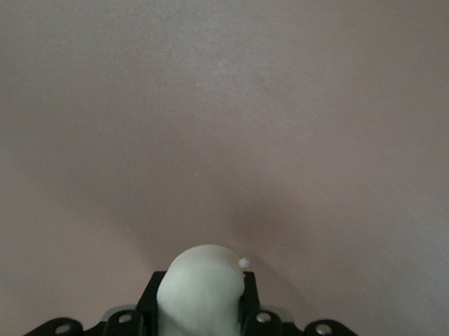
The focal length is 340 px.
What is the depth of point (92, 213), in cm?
20.1
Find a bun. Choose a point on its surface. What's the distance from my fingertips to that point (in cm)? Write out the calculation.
Where the fingertips would meet: pixel (202, 304), depth ≈ 16.4 cm
Bun: pixel (199, 299), depth ≈ 12.6 cm
Forward = object depth − fingertip depth = 12.6 − 16.4 = -3.8 cm
Right of the fingertips ≈ 0.1 cm
Down from the fingertips ≈ -1.7 cm
Distance = √(forward² + right² + down²) = √((-3.8)² + 0.1² + (-1.7)²) = 4.2 cm
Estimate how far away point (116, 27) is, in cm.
19.0
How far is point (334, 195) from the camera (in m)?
0.167
